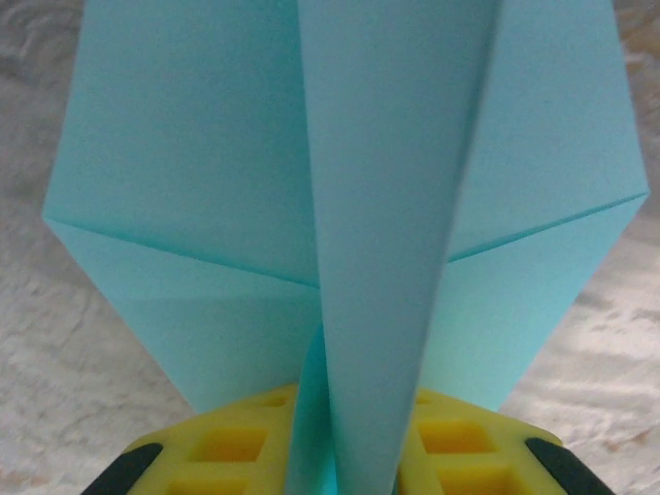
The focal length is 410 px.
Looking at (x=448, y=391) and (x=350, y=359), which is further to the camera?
(x=448, y=391)

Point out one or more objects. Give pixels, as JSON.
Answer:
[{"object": "folded paper plane", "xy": [340, 206]}]

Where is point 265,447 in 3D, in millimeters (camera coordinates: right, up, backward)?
(-11, -31, -63)

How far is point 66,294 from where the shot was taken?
8.2 centimetres

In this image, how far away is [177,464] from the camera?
0.194 feet

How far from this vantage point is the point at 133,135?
71mm

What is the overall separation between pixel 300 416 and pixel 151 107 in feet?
0.195

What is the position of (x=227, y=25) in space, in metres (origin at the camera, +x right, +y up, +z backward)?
(-0.018, 0.038, -0.068)

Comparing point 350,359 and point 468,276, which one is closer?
point 350,359

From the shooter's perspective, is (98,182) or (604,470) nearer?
(98,182)

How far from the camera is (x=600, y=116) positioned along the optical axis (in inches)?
2.88

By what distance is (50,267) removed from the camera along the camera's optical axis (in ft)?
0.264

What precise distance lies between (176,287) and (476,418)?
6.0 centimetres

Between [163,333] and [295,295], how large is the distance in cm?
2.8

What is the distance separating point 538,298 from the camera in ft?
0.268

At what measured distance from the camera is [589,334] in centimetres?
9.2

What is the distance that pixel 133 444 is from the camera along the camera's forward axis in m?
0.064

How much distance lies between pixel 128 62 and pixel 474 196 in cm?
6.6
